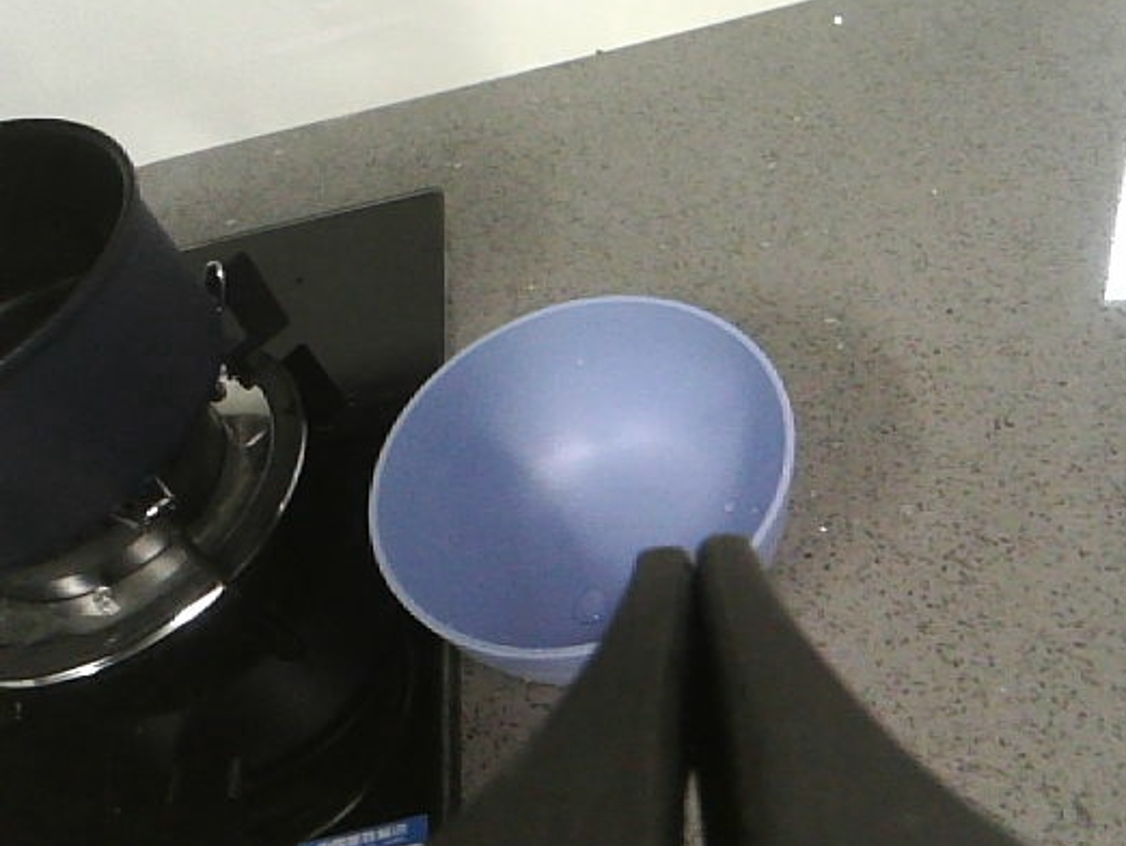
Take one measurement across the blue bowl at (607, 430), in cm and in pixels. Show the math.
Real size ≈ 14.8 cm
Edge pixels: (394, 588), (769, 363)
Size in the image = sqrt((769 - 394)^2 + (588 - 363)^2) = 437 px
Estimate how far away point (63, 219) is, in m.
0.402
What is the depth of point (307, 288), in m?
0.557
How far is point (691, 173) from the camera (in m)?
0.572
